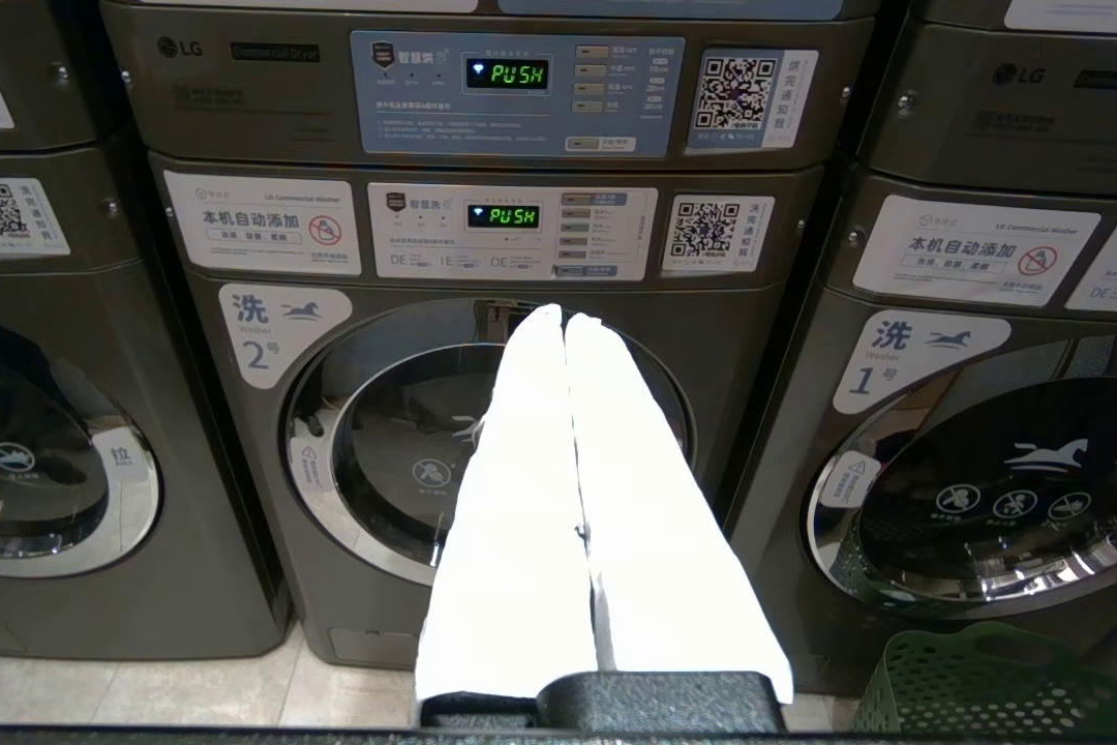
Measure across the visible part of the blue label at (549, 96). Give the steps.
Real size ≈ 28.0 cm
Opposite edges: (357, 92), (674, 99)
Size in pixels = √((674 - 357)² + (99 - 92)²) = 317 px
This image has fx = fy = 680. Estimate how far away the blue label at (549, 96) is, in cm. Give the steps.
Depth = focal length · real size / size in pixels = 680 · 28.0 / 317 = 60.1 cm
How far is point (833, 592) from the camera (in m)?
1.025
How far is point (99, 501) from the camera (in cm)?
99.1
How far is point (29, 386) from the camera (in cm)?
85.7
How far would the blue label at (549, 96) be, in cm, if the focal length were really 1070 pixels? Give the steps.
Depth = focal length · real size / size in pixels = 1070 · 28.0 / 317 = 94.5 cm
